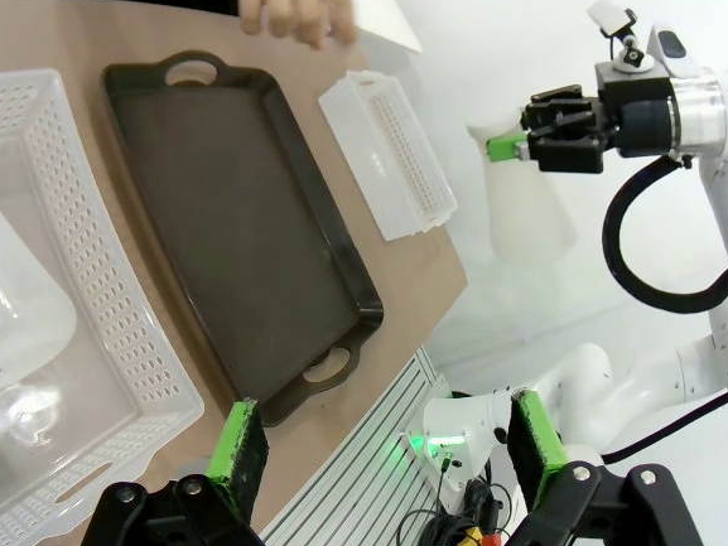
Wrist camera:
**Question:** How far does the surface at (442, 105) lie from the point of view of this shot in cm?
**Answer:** 156.0

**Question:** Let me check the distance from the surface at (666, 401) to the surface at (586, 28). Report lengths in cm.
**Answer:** 120.5

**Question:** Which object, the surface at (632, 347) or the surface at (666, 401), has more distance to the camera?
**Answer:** surface at (632, 347)

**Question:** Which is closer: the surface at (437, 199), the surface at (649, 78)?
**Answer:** surface at (649, 78)

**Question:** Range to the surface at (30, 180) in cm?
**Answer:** 30.4

